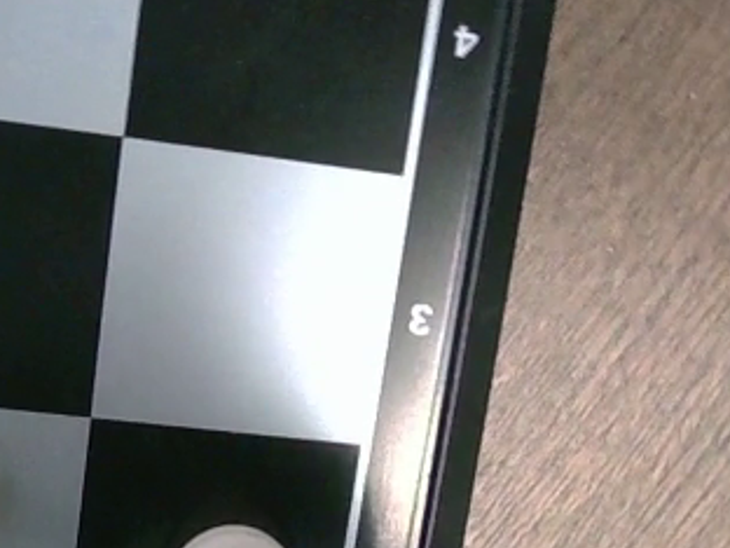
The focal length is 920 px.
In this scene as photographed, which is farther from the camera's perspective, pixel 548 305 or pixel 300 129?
pixel 548 305

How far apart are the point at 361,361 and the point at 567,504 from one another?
46 millimetres

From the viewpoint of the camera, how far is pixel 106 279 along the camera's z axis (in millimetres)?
99

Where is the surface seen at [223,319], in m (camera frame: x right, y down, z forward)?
(-0.016, 0.005, 0.103)

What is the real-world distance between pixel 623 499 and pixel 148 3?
0.10 m

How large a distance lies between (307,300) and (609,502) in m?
0.06

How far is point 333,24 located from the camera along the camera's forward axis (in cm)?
10.1

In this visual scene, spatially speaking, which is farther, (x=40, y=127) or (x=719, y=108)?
(x=719, y=108)

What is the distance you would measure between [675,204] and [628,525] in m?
0.05

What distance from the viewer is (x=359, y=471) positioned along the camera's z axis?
109 mm

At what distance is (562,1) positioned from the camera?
0.406 feet

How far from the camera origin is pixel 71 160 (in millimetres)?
96

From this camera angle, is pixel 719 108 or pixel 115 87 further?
pixel 719 108

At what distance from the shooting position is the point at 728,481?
0.14m

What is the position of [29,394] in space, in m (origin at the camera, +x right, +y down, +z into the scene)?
(-0.037, 0.013, 0.099)

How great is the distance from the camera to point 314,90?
10.2cm

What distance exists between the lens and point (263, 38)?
10.0 centimetres

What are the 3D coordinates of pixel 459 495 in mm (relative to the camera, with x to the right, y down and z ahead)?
(11, 27, 113)

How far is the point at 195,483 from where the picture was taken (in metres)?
0.10

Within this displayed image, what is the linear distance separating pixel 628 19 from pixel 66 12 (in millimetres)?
73

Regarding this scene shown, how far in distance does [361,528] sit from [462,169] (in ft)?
0.14
